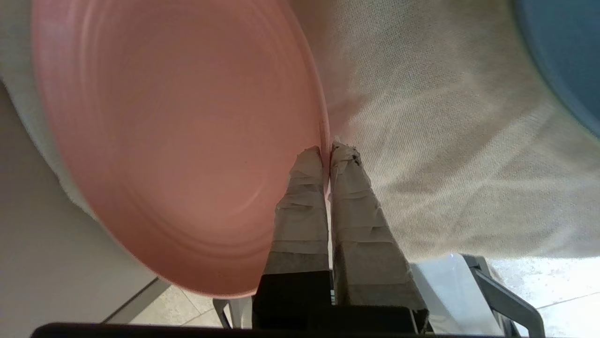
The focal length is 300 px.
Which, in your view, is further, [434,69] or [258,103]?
[258,103]

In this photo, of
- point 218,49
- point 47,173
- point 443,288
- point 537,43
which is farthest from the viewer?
point 443,288

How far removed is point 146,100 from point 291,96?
9.9 cm

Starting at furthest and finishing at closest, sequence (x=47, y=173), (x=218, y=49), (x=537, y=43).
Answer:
(x=47, y=173)
(x=218, y=49)
(x=537, y=43)

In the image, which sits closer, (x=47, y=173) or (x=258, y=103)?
(x=258, y=103)

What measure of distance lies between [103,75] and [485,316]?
52.5cm

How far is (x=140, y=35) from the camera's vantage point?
167 mm

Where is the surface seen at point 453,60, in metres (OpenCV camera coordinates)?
(0.056, -0.040, 0.110)

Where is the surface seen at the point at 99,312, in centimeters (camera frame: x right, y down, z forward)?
(-17.2, 12.1, 25.3)

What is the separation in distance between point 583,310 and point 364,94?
86.7cm

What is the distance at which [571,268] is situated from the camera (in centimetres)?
64.2

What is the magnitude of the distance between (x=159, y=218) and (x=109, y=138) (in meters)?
0.06

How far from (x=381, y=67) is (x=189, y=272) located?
0.556 ft

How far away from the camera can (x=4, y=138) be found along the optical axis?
0.20m

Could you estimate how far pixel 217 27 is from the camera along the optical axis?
0.485 ft

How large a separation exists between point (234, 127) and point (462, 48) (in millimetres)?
119

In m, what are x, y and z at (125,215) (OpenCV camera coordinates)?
(-0.120, 0.031, 0.203)

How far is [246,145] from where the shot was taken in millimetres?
176

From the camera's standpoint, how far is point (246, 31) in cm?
14.2

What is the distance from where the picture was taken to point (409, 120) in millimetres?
125

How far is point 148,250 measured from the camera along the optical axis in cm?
20.1

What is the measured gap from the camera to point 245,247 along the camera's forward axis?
193 mm

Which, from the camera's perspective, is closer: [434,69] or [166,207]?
[434,69]
